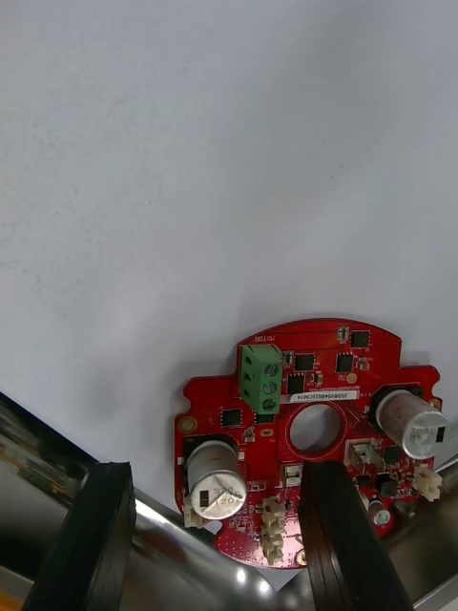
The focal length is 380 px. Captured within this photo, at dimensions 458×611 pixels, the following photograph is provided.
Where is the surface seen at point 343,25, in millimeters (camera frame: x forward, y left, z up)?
(89, -30, 65)

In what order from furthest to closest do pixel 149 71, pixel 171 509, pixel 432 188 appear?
pixel 171 509, pixel 432 188, pixel 149 71

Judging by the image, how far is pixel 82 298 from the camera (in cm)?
10.2

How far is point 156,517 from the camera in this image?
0.427 ft

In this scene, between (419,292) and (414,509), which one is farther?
(414,509)

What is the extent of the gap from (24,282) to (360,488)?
12.5cm

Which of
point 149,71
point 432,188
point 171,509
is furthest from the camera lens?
point 171,509

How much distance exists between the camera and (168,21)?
3.30 inches

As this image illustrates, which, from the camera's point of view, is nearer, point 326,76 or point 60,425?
point 326,76

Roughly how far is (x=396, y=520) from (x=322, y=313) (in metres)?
0.091

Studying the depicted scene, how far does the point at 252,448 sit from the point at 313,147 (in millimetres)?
91

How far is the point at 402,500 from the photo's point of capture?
0.133m

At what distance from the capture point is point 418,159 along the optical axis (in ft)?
0.338

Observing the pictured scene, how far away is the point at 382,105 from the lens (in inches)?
3.81

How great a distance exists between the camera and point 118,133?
90mm

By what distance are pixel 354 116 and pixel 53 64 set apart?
0.074m

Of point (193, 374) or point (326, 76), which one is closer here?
point (326, 76)

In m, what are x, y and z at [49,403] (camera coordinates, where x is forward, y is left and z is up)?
(0.110, 0.051, -0.032)

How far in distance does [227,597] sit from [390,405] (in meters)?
0.097

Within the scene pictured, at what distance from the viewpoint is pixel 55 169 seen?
0.296ft

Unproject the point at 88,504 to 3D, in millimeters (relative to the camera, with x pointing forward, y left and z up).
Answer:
(85, 30, -48)

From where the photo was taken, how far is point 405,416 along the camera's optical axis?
0.362ft
